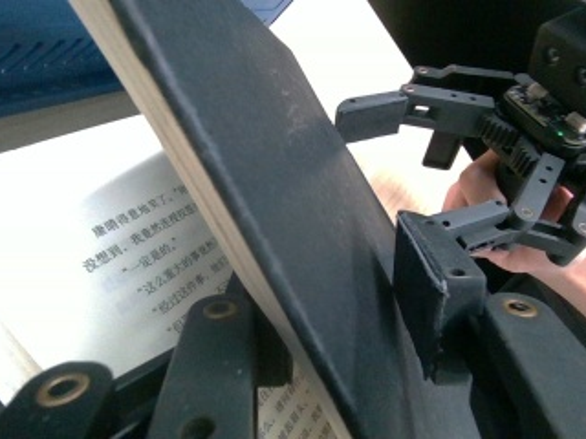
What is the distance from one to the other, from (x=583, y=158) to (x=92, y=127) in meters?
0.214

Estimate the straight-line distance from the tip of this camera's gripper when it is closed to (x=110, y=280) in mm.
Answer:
76

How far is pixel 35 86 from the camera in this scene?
133mm

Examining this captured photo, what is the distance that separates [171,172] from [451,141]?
0.158m

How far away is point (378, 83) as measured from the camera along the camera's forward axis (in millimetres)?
374

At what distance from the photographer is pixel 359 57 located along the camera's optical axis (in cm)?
36.8

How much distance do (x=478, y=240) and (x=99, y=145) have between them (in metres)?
0.149

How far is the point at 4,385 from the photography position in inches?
3.99

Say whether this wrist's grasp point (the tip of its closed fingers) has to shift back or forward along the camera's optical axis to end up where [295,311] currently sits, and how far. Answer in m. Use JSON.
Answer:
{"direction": "back", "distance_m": 0.052}

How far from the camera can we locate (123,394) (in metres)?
0.060

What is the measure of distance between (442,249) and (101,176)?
118mm

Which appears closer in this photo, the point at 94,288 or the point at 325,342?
the point at 325,342

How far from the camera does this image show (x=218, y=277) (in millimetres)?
156

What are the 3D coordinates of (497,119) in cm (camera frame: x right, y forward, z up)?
(10.7, 20.2, 5.2)

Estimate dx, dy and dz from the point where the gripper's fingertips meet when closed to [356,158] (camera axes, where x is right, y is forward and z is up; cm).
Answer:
(3.0, 16.4, 5.1)

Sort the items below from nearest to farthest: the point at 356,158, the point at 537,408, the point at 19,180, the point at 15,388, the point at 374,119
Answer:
the point at 537,408
the point at 15,388
the point at 19,180
the point at 374,119
the point at 356,158

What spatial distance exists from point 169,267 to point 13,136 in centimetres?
6.4

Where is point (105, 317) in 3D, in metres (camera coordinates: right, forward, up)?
(-0.057, 0.124, -0.030)

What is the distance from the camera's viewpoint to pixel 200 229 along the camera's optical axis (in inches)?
6.38

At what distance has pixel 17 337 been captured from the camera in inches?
4.21

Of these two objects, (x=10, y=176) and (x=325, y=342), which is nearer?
(x=325, y=342)

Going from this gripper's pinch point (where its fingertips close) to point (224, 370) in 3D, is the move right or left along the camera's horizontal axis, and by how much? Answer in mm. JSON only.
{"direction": "left", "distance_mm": 25}

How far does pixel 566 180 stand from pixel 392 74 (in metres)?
0.273

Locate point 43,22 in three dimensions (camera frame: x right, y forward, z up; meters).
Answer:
(-0.069, 0.112, 0.054)

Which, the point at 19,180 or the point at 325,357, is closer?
the point at 325,357

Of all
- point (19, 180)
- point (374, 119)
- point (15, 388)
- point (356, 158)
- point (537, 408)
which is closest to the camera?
point (537, 408)

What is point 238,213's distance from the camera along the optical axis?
6.1cm
